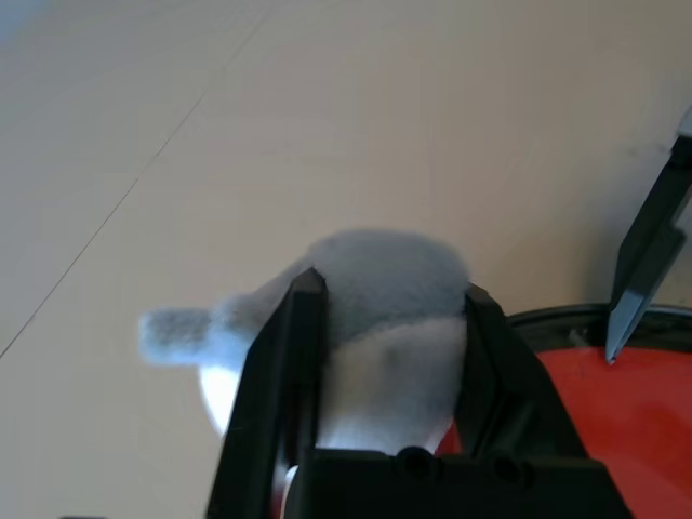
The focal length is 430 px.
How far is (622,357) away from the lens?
0.563 feet

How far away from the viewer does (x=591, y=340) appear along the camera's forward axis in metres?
0.178

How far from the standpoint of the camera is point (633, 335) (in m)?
0.173

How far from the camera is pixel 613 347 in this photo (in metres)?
0.169

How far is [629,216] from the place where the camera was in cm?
20.0

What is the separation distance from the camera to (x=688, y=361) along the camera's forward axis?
0.536ft

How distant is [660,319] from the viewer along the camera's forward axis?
6.73 inches
